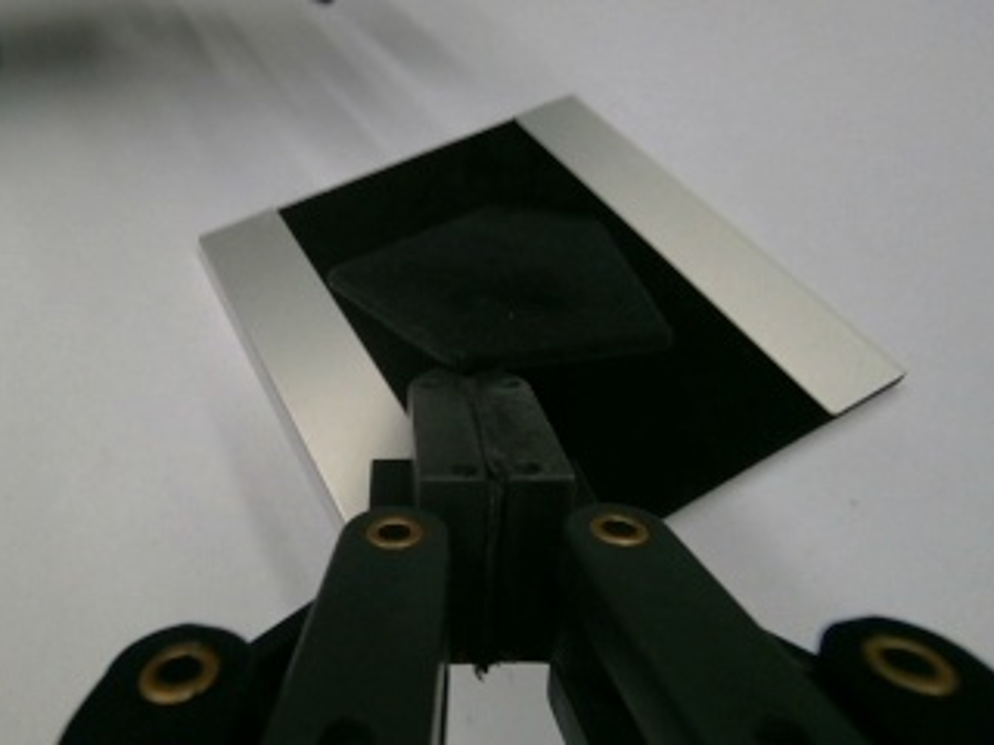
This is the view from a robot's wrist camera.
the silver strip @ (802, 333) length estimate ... 155mm
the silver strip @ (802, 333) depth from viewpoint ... 204mm
